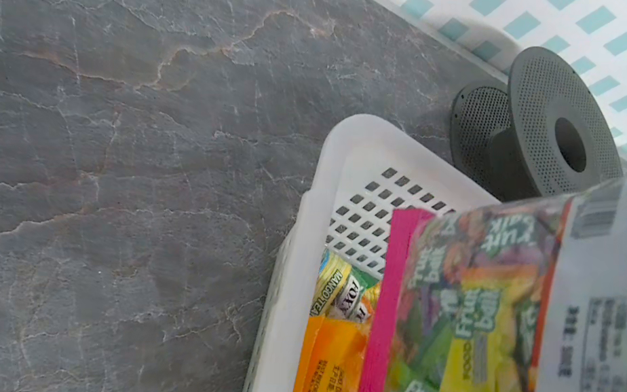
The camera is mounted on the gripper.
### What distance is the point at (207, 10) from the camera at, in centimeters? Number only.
34.8

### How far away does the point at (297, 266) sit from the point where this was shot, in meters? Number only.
0.196

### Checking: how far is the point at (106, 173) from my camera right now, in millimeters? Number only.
264

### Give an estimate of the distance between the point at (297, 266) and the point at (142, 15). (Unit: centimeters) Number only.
21.6

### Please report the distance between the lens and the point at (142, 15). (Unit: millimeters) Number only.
313

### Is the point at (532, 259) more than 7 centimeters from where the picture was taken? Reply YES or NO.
YES.

